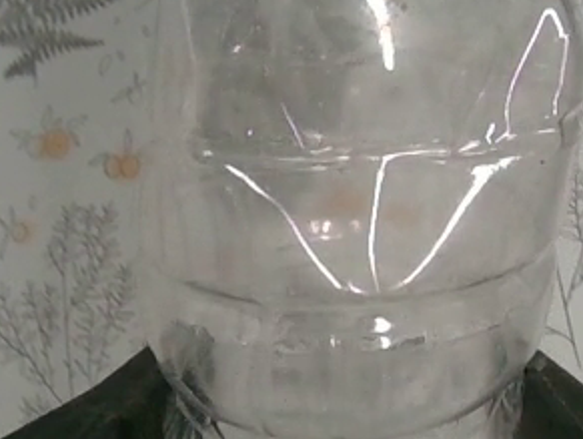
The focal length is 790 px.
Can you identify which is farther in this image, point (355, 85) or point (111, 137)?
point (111, 137)

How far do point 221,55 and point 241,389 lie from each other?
0.126ft

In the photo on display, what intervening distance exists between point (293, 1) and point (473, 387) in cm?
4.9

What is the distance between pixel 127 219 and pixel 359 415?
0.272 metres

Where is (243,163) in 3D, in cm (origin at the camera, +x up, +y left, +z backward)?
(0.6, 0.5, -8.7)

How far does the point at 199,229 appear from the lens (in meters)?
0.089

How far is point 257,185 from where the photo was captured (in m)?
0.087

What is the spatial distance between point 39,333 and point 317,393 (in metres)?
0.286

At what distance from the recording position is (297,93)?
85 millimetres

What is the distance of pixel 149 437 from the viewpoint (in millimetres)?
107

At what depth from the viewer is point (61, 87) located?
362mm

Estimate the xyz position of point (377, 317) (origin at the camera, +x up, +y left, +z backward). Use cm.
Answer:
(-1.1, -1.0, -8.6)

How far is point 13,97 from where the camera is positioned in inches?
14.41

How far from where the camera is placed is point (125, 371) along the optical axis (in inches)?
4.80

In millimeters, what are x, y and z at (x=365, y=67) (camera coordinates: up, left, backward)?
(16, -8, -84)

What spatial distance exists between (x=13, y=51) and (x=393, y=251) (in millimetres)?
325

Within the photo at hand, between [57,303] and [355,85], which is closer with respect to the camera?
[355,85]

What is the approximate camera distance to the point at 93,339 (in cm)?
34.4

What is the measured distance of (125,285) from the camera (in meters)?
0.344

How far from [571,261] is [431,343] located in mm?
237
